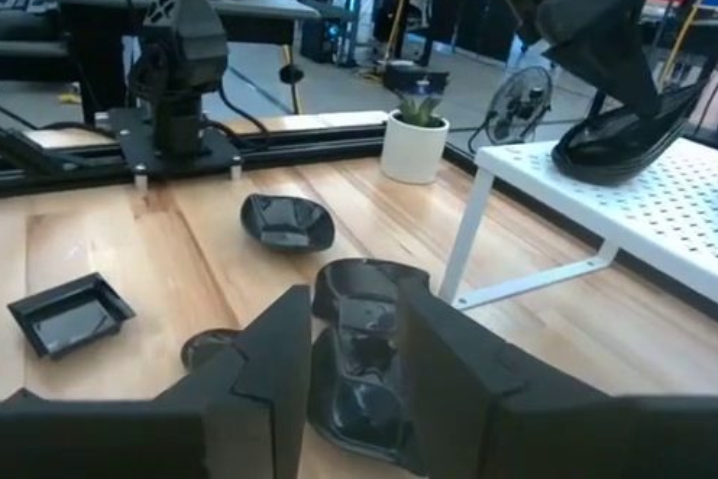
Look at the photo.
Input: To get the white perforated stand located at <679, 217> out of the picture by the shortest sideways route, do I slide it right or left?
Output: right
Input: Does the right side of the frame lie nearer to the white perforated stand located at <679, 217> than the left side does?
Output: yes
